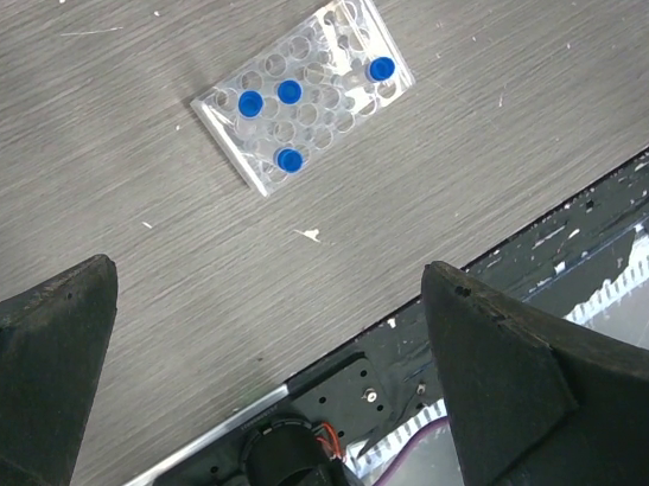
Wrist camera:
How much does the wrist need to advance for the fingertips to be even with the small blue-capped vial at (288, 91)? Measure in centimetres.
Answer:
14.3 centimetres.
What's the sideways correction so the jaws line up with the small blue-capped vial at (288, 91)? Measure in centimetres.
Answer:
1.0 centimetres to the right.
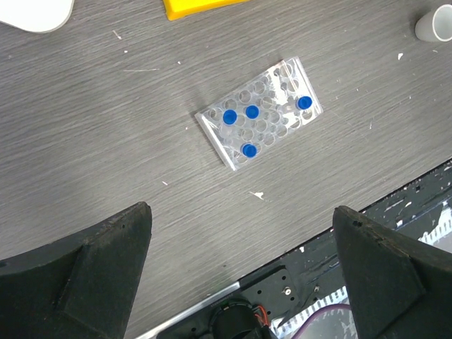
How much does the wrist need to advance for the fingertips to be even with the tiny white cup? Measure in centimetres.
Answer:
32.4 centimetres.
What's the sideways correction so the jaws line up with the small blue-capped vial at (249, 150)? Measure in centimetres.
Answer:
0.6 centimetres to the right.
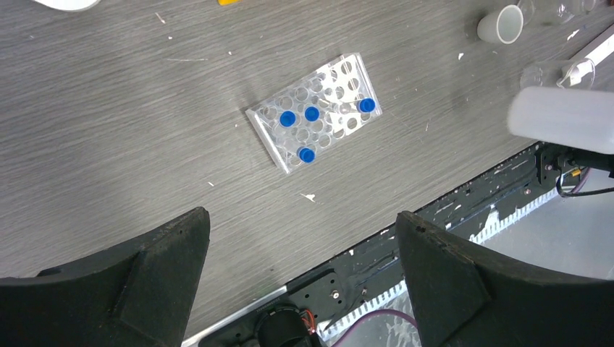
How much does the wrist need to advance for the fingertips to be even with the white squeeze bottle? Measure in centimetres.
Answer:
19.7 centimetres.
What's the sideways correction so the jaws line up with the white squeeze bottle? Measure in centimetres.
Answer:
29.2 centimetres to the right.
